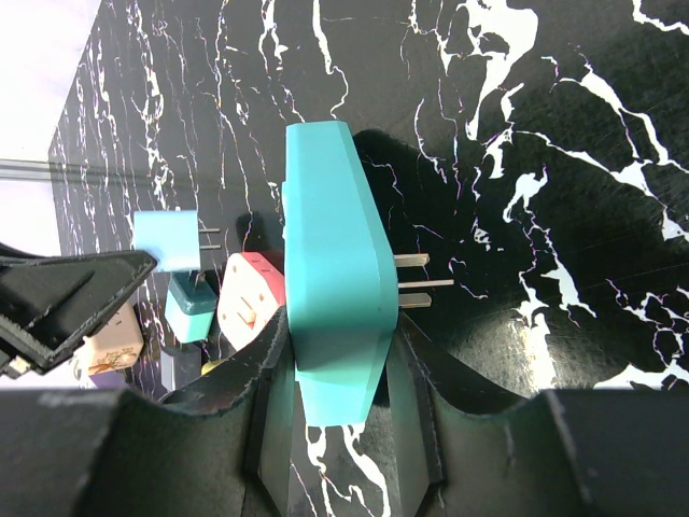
The estimated depth of the surface at (622, 281) from the camera is 139 millimeters.
For the teal triangular socket at (328, 259) versus the surface at (509, 399), the deeper object is the teal triangular socket at (328, 259).
The surface at (51, 353) lies at roughly 249 millimeters from the camera.
A straight line from the surface at (509, 399) to the teal triangular socket at (328, 259) would be 62 millimeters long.
The segment joining the surface at (96, 204) and the surface at (320, 344) has a length of 584 millimeters.
Of the two, the surface at (320, 344) and the surface at (96, 204), the farther is the surface at (96, 204).
Of the surface at (492, 60) and the surface at (262, 191), the lower depth value goes to the surface at (492, 60).
